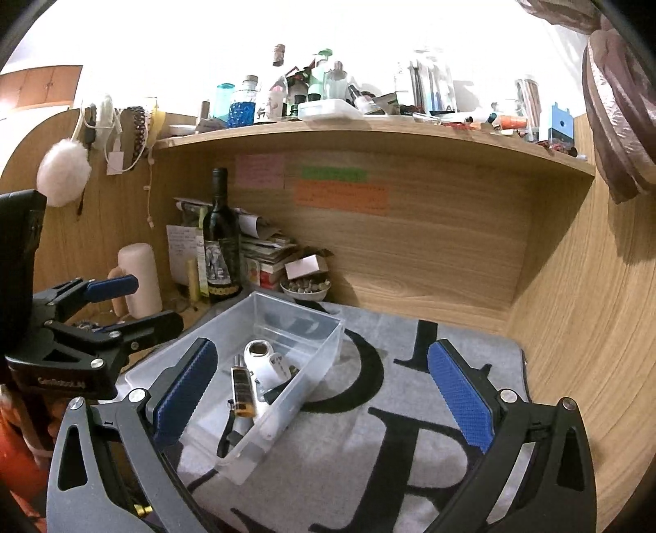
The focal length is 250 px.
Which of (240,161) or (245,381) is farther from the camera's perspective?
(240,161)

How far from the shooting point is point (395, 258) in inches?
20.60

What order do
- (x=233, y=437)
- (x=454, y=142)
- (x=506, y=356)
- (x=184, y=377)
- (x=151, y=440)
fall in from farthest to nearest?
(x=506, y=356) → (x=454, y=142) → (x=233, y=437) → (x=184, y=377) → (x=151, y=440)

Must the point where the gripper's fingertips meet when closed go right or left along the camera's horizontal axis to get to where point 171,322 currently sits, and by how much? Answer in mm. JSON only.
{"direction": "left", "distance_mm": 93}

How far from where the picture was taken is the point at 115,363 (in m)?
0.08

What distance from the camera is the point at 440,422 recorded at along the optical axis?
0.848ft

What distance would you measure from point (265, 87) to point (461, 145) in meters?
0.32

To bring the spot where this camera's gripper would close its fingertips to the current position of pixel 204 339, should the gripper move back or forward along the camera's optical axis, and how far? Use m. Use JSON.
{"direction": "back", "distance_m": 0.027}

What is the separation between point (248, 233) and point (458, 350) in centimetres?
47.1

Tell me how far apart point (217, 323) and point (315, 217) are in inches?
12.93

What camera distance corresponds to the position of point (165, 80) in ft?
1.59

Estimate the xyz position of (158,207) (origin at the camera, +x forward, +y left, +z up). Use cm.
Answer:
(47.5, 36.8, 14.8)

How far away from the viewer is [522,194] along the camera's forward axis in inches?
14.54

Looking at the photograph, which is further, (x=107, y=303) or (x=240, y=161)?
(x=240, y=161)

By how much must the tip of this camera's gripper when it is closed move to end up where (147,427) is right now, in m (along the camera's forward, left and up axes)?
(-0.076, 0.054, -0.011)

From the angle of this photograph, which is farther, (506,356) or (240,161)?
(240,161)

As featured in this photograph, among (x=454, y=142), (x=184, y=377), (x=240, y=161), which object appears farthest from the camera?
(x=240, y=161)

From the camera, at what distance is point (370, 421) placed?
270 millimetres

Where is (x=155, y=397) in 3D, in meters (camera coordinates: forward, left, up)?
(0.064, 0.055, -0.042)

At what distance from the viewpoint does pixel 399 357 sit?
1.280 feet

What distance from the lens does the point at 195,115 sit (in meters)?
0.60

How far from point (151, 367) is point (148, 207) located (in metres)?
0.37

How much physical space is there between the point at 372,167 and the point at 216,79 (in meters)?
0.55

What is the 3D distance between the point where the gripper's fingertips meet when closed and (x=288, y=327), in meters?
0.29

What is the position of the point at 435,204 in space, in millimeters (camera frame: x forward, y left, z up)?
(456, -228, 135)

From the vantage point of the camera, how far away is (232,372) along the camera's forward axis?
0.29 meters

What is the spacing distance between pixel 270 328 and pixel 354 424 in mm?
220
